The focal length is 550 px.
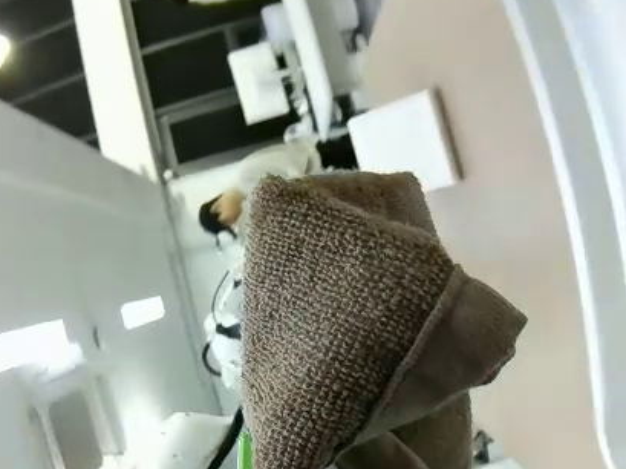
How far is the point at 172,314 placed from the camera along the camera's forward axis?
535.4 cm

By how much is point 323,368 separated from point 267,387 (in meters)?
0.013

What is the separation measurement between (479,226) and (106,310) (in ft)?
12.130

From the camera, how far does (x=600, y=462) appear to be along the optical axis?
365 mm

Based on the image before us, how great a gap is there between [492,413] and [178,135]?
225.95 inches

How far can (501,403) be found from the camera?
24.49 inches

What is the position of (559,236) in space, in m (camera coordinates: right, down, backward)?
(0.182, -0.002, -0.387)

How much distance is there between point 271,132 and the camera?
19.597ft

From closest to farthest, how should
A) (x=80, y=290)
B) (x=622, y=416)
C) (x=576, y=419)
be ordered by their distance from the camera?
(x=622, y=416)
(x=576, y=419)
(x=80, y=290)

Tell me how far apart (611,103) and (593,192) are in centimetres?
5.3

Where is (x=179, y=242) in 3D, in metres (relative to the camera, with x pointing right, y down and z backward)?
(-1.439, 0.079, -5.957)

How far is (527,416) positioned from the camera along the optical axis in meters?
0.533

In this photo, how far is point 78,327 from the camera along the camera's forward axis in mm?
3306

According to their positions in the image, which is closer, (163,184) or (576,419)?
(576,419)

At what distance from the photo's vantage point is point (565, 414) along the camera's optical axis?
42.8cm

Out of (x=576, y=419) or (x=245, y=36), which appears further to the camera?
(x=245, y=36)

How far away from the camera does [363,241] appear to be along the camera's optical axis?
0.359 ft

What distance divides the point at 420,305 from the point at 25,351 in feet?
9.730

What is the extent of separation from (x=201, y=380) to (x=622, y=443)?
223.17 inches

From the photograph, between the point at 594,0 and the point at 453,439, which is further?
the point at 594,0

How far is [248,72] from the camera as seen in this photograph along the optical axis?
5.185m

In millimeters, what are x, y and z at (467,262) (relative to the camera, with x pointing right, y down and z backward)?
(186, 31, -657)

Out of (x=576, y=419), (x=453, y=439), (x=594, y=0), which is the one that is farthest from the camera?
(x=576, y=419)
